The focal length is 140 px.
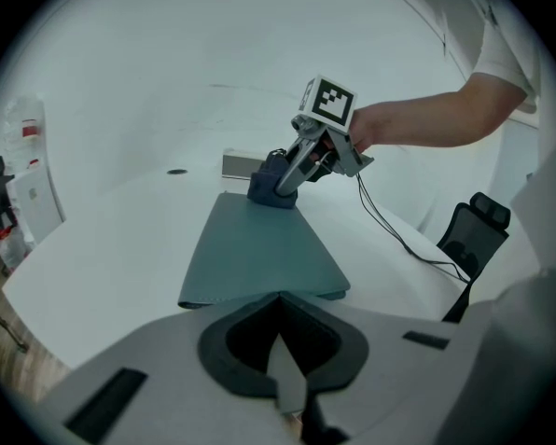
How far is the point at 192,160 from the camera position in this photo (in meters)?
0.48

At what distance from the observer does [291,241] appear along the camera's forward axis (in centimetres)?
17.0

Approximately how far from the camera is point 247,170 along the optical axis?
0.41 metres

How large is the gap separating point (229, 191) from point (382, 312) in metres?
0.35

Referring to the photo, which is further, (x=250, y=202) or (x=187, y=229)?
(x=250, y=202)

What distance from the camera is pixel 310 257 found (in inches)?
6.03

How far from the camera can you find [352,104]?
0.495ft

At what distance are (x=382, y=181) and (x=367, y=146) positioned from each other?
27.04 inches

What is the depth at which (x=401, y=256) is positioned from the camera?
224 mm

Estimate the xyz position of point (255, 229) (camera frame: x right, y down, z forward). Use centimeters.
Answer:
(-2.9, 0.9, 17.6)

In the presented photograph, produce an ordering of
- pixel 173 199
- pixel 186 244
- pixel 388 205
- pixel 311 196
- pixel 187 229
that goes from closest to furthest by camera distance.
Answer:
pixel 186 244 < pixel 187 229 < pixel 173 199 < pixel 311 196 < pixel 388 205

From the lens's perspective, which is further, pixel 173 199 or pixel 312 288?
pixel 173 199

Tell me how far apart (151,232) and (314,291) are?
0.687 ft

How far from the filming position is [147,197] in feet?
0.73

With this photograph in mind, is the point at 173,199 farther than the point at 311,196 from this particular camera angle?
No

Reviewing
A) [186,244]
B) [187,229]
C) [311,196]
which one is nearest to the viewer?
[186,244]

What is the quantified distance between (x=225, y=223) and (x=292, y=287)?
0.11 m

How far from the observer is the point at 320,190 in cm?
48.9

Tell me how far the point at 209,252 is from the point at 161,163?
583 mm

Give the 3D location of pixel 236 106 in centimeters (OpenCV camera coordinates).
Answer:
(-15.3, -42.8, 42.3)

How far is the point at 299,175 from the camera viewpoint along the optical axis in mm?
212

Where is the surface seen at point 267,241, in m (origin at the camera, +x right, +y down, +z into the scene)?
(-0.012, 0.022, 0.161)

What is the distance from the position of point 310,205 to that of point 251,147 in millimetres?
355
